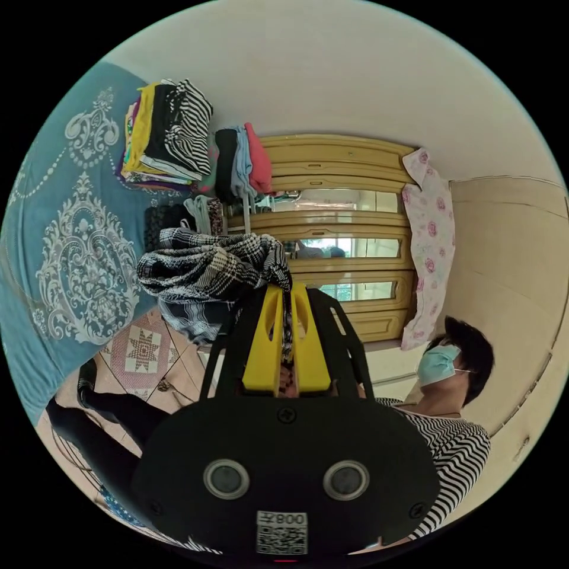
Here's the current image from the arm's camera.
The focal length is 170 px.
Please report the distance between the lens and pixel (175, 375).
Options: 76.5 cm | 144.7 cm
144.7 cm
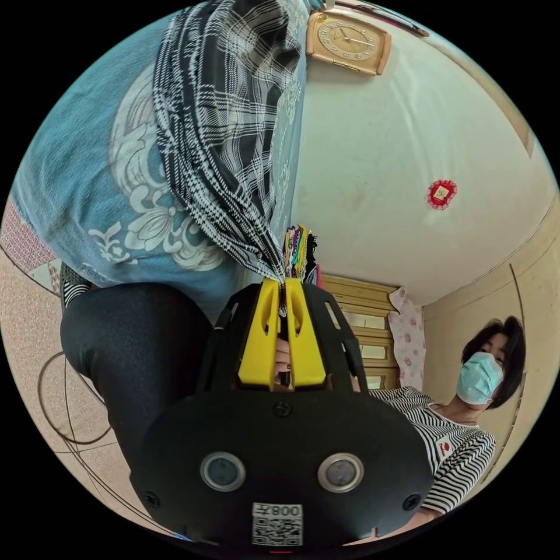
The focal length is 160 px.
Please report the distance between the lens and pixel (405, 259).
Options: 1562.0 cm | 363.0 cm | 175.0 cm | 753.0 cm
175.0 cm
